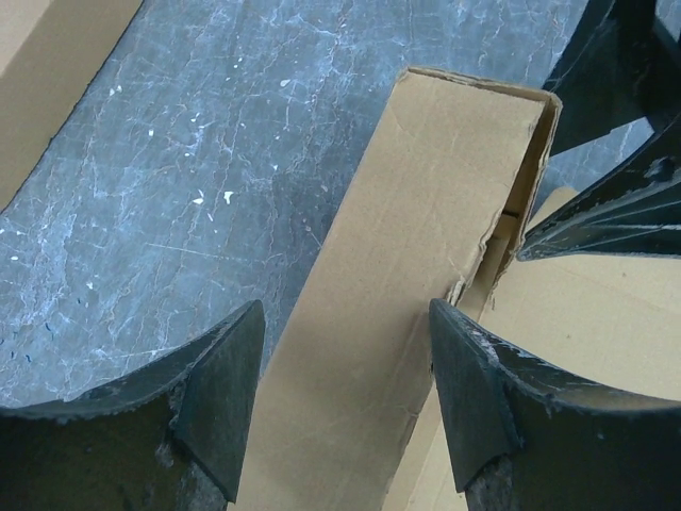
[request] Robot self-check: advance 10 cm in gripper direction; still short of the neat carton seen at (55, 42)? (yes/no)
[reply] Yes.
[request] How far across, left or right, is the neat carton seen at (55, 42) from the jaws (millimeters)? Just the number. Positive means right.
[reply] -221
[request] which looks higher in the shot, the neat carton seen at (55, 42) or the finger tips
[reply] The neat carton seen at (55, 42).
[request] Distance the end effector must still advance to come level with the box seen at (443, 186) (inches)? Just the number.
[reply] 1.7
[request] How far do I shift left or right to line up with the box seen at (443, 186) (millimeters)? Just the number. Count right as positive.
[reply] +40
